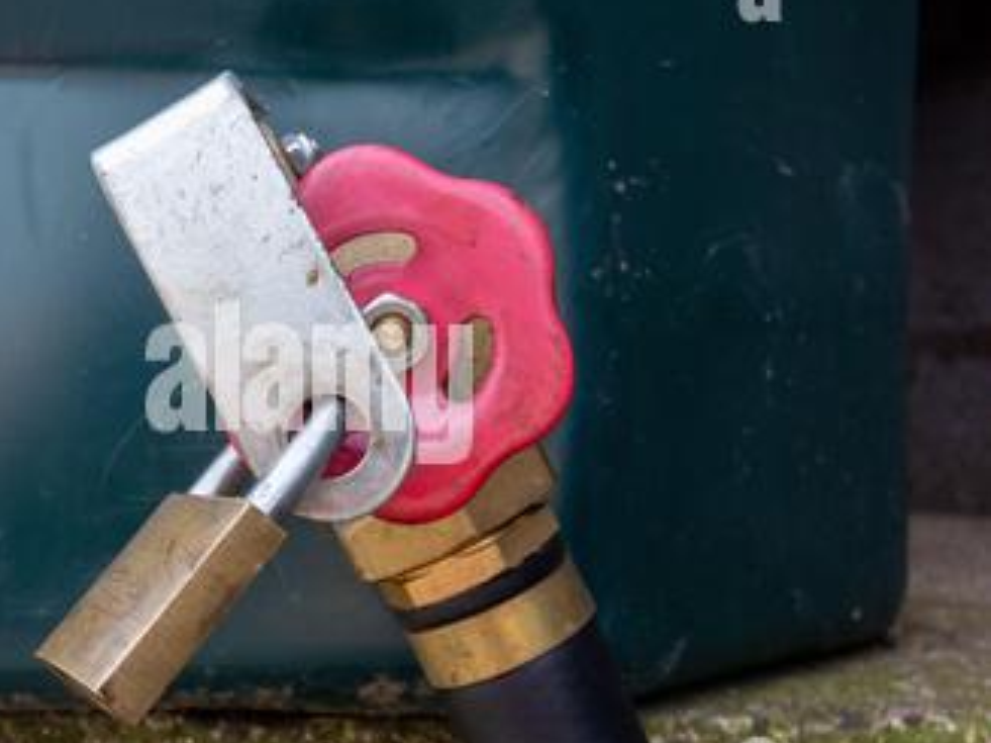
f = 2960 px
Give your best guess for how wide the brass coupling nut at (477,565) is. (Unit: inches)
=> 1.4 inches wide.
Tell me the actual length of the metal bracket plate. (Unit: inches)
=> It's 2.8 inches long.
I'd like to know the width of the metal bracket plate. (Unit: inches)
=> Looks like 1.0 inches.
Distance of the metal bracket plate from the lens (inches)?
=> Its depth is about 18.3 inches.
